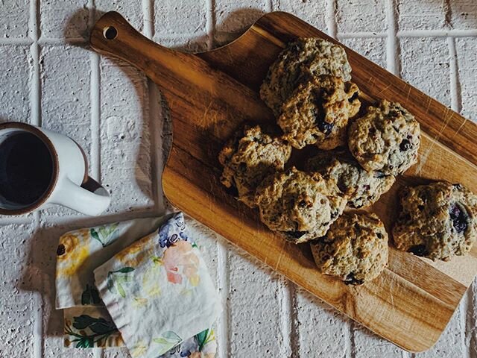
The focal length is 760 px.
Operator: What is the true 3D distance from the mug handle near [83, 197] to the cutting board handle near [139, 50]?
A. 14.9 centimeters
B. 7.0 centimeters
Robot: A
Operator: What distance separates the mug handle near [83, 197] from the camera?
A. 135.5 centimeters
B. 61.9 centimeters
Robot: B
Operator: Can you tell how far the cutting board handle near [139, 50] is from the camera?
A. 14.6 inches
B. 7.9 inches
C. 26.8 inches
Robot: C
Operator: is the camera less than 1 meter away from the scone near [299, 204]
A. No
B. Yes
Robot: B
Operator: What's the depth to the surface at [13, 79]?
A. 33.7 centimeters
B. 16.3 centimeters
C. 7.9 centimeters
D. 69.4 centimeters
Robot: D
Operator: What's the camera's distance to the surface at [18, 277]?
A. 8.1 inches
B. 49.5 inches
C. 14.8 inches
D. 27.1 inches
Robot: D
